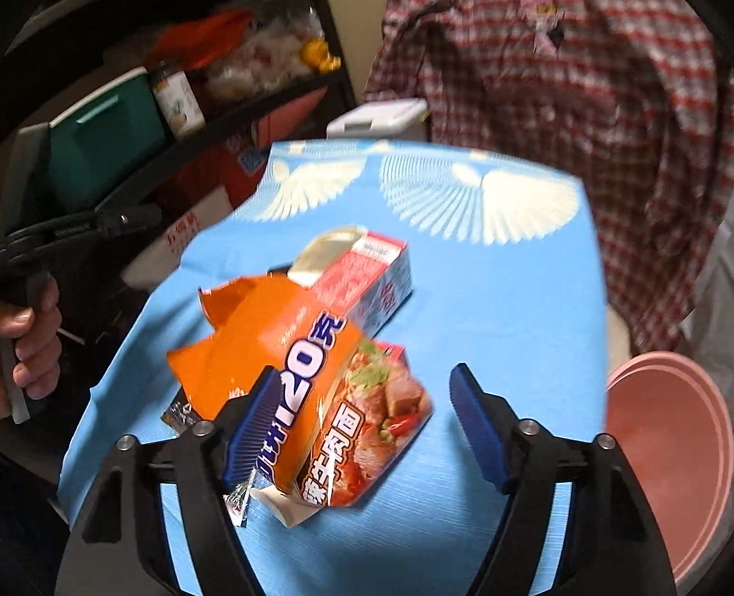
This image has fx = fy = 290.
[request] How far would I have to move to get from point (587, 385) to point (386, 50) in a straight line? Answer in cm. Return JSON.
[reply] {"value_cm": 74.8}
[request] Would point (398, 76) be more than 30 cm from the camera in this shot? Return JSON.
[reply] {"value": true}
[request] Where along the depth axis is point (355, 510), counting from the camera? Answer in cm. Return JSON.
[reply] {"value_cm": 12.8}
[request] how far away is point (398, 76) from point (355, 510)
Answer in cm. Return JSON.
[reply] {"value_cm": 81.9}
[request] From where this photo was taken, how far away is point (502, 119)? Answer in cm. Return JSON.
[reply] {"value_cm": 53.2}
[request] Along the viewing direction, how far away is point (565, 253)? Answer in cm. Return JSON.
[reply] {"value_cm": 22.3}
